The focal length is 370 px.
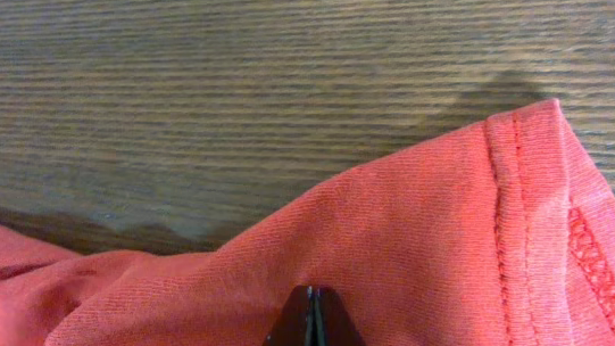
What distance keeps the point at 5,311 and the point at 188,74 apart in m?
0.092

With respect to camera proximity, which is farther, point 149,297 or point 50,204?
point 50,204

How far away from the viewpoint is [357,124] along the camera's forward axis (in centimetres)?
9.9

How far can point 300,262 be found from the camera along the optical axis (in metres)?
0.097

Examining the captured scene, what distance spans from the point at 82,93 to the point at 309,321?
10.4 cm

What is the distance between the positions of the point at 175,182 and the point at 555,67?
107 millimetres

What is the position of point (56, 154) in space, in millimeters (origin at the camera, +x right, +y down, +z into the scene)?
(-84, -6, 123)

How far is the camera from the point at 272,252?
9.7 centimetres

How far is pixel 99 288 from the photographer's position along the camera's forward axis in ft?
0.361

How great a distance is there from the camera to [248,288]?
0.098m

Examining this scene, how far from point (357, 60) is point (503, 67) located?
0.119 feet

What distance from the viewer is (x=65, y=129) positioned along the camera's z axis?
0.122 metres

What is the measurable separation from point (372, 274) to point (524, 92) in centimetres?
5.9

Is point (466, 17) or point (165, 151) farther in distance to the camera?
point (165, 151)

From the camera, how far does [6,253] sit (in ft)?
0.396

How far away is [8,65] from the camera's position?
5.03 inches

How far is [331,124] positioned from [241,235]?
0.126 feet

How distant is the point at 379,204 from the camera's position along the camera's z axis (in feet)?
0.303

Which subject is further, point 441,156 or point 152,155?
point 152,155

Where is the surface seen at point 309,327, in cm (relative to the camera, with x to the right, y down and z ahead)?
(0.0, 3.0, 7.2)

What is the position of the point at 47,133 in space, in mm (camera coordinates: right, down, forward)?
(-88, -13, 124)
